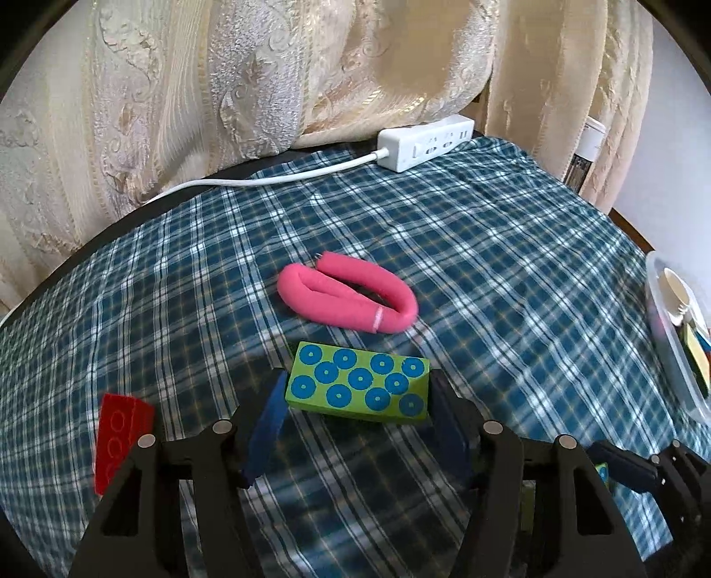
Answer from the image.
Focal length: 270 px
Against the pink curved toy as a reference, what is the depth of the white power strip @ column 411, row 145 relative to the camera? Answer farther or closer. Farther
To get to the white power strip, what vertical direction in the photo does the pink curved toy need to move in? Up
